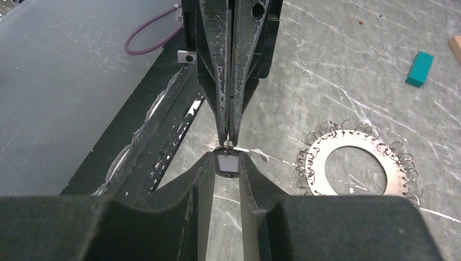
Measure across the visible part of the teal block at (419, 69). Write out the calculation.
Actual size ≈ 2.8 cm
Endpoints: (411, 66), (427, 72)
Apparent size = sqrt((427 - 411)^2 + (72 - 66)^2) = 17 px
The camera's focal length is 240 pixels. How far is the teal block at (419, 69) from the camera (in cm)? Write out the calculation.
Distance = focal length * actual size / apparent size = 240 * 2.8 / 17 = 39.5 cm
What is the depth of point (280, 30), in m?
0.484
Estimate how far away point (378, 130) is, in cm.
37.0
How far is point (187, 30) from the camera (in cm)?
18.7
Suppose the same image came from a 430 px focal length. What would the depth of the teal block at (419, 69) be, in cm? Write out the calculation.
Distance = focal length * actual size / apparent size = 430 * 2.8 / 17 = 70.8 cm
